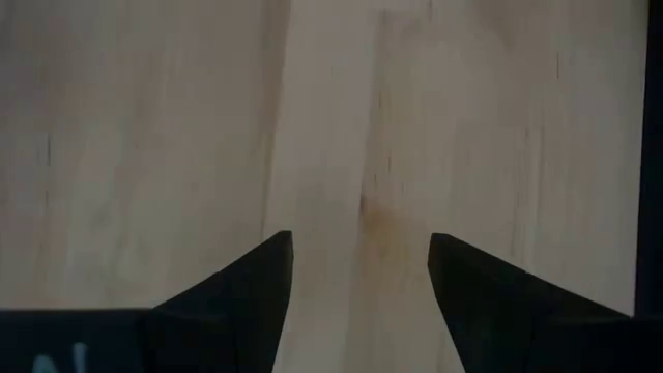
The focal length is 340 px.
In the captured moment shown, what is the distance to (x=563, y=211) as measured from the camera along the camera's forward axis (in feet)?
0.59

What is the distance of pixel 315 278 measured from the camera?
169 millimetres

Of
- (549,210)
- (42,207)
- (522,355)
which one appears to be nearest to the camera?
(522,355)

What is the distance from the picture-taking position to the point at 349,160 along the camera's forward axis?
0.560 ft

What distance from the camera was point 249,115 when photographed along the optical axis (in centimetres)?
16.9

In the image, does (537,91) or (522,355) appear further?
(537,91)

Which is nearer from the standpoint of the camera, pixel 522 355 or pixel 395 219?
pixel 522 355

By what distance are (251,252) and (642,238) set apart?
216 millimetres

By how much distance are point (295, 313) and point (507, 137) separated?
144 millimetres

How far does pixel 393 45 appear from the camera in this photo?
0.571 ft

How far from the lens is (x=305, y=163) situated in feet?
0.56

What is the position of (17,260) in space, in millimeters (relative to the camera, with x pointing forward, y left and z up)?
(157, 150, -34)

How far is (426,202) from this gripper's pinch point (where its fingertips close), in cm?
7.7

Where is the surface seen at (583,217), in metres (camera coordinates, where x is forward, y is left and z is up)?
(0.182, -0.137, -0.015)

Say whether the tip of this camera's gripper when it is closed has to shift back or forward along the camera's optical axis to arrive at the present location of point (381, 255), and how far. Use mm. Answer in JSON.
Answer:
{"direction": "forward", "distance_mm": 62}

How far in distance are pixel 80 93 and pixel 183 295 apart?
0.499 ft

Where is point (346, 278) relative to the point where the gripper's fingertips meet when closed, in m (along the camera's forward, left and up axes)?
(0.060, 0.004, -0.026)

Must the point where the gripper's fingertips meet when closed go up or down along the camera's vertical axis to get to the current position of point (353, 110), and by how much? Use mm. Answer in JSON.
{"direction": "up", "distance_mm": 59}

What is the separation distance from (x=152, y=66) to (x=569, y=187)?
0.23m

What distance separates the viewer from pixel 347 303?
0.17m

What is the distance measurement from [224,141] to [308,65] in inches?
2.26

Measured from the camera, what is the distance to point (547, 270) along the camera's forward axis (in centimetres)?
17.9

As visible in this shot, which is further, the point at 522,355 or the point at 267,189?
the point at 267,189

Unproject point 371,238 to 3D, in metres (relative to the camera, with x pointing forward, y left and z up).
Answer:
(0.172, -0.019, -0.025)

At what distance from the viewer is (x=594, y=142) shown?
0.18 m

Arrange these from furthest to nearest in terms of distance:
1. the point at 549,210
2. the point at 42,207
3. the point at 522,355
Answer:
the point at 549,210 → the point at 42,207 → the point at 522,355

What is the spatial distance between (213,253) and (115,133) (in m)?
0.08
